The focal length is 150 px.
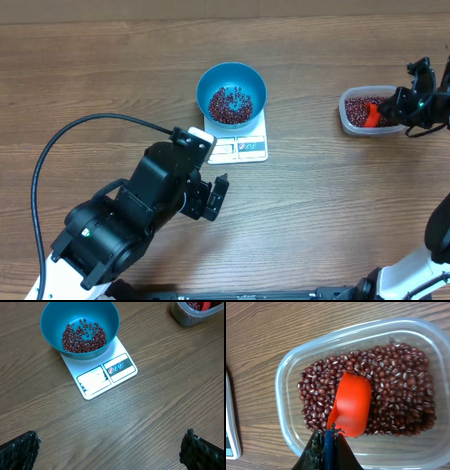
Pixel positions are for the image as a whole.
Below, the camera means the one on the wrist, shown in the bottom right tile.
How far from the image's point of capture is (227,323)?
0.966 feet

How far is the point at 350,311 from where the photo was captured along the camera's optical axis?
0.650 feet

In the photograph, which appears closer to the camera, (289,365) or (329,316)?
(289,365)

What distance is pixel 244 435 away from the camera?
28.8 cm

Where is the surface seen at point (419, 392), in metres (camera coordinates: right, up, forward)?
(0.074, -0.006, 0.140)

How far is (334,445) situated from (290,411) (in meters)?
0.096

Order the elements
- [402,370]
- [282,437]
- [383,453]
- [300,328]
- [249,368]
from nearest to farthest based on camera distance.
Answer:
1. [402,370]
2. [383,453]
3. [300,328]
4. [282,437]
5. [249,368]

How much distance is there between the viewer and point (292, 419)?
0.172 meters

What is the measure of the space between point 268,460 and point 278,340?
0.690ft

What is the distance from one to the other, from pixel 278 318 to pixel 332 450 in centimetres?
24.0

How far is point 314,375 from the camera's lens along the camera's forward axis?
0.169m

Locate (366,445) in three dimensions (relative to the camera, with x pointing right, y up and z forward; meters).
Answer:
(0.036, -0.077, 0.197)

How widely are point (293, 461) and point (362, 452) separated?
11.9 centimetres

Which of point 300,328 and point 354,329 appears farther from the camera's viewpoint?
point 300,328

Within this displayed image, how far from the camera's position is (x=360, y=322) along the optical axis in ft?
0.637

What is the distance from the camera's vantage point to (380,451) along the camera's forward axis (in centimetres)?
19.1

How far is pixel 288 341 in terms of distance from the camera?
23.8 centimetres

